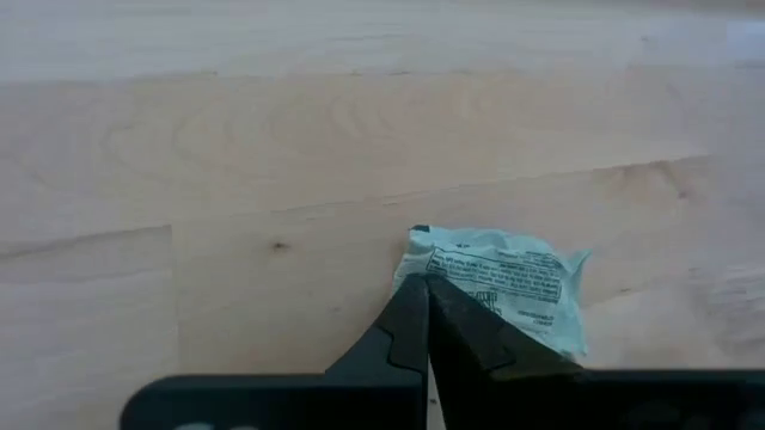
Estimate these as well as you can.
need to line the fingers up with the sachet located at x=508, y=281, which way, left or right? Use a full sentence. Measured against the claw, the sachet located at x=508, y=281 lies right.
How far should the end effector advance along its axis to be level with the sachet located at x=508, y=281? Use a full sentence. Moving straight along its axis, the tool tip reaches the level of the sachet located at x=508, y=281 after 0.6 cm.
